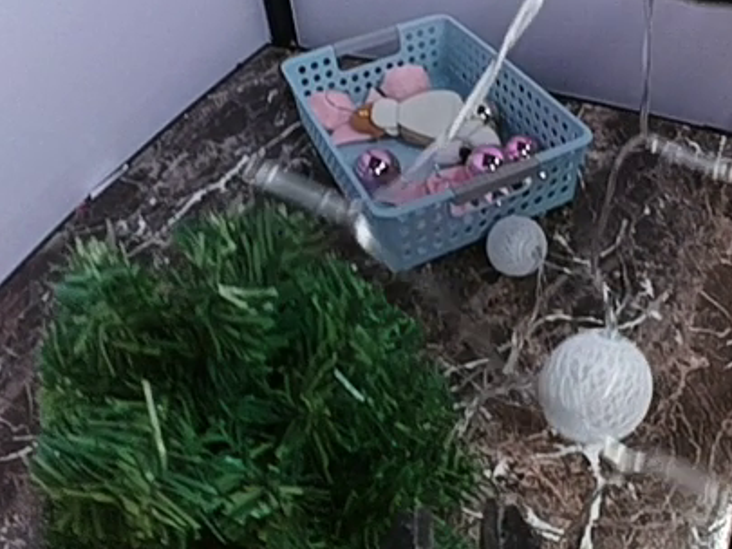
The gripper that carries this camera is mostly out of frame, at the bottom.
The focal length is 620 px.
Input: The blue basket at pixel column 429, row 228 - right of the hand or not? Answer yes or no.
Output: No
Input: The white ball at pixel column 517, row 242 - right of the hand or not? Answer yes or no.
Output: Yes
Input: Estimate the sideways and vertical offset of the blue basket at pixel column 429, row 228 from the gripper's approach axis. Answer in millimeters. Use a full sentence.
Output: To center the blue basket at pixel column 429, row 228 on the tool axis, the gripper moves 17 mm to the left and 139 mm down.
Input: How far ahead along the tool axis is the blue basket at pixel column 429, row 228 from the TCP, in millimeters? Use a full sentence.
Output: Ignoring sideways offset, the blue basket at pixel column 429, row 228 is ahead of the fingertips along the tool axis by 398 mm.
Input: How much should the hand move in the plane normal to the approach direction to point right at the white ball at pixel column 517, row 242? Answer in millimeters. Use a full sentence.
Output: The in-plane displacement from the gripper axis to the white ball at pixel column 517, row 242 amounts to 55 mm to the right and 145 mm down.
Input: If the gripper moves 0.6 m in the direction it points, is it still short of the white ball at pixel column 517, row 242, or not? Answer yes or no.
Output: No
